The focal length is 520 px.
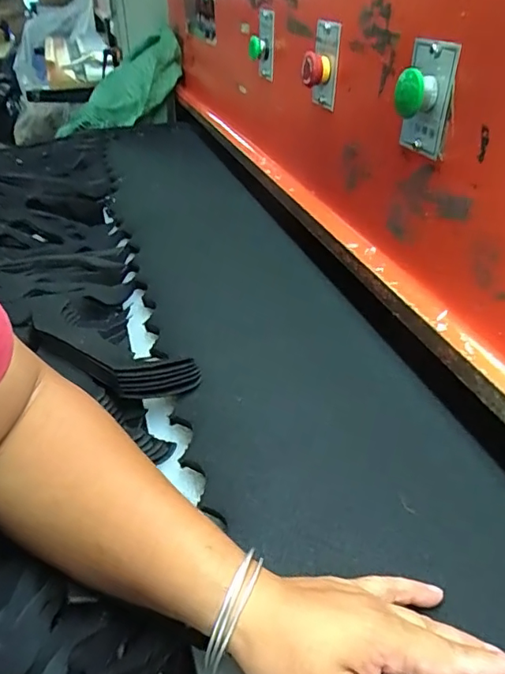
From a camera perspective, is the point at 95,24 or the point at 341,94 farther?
the point at 95,24

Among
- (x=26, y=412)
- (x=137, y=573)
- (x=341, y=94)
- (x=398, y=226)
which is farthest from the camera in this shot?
(x=341, y=94)

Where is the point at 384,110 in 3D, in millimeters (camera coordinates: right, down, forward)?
(132, -226, 516)

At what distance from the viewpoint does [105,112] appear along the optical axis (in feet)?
3.86

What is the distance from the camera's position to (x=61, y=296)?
0.60m

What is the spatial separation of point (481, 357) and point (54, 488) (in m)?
0.34

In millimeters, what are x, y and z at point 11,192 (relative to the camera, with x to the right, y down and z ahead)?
(-378, -226, 810)

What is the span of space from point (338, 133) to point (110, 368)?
40.8 centimetres

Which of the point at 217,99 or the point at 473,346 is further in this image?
the point at 217,99

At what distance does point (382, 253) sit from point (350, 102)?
175 mm

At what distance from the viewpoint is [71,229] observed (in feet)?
2.69

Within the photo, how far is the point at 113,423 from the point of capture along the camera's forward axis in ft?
1.17

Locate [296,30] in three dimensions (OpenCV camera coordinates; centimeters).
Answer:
(5.3, -37.3, 62.9)

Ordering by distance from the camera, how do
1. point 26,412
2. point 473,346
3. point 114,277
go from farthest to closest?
point 114,277, point 473,346, point 26,412

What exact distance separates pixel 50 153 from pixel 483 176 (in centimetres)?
91.3

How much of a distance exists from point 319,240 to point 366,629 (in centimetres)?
47.8

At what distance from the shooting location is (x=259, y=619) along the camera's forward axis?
0.879 ft

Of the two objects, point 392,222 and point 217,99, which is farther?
point 217,99

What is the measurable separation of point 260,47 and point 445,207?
427 mm

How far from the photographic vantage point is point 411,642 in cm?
26.3

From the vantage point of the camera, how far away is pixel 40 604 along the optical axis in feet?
1.09

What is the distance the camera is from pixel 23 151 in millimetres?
1044

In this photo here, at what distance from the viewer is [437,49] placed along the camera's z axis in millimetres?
416
